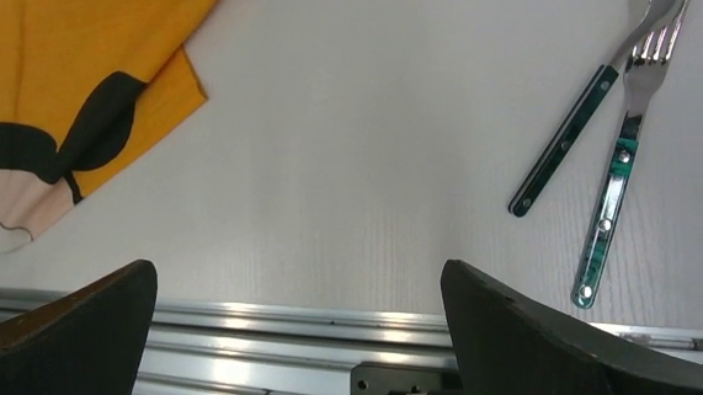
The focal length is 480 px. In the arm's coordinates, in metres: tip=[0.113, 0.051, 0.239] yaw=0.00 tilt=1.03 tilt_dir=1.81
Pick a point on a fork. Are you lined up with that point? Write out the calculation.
Fork: pixel (649, 59)
Spot straight below the gripper: (413, 257)
Error right in the picture ≈ 0.160 m
Error up in the picture ≈ 0.132 m
Picture right, in the arm's axes = (cos(yaw), sin(yaw)) = (cos(0.00), sin(0.00)) = (1.000, 0.000)
Picture up, in the arm's axes = (-sin(yaw), cos(yaw)) = (0.000, 1.000)
Move = error right · picture right + error up · picture up = 0.160 · (1.000, 0.000) + 0.132 · (0.000, 1.000) = (0.160, 0.132) m
New position = tip + move = (0.113, 0.051) + (0.160, 0.132) = (0.273, 0.183) m
Distance to move = √(0.160² + 0.132²) = 0.207 m
Lined up (within 0.02 m)? 0.207 ≥ 0.02, so no
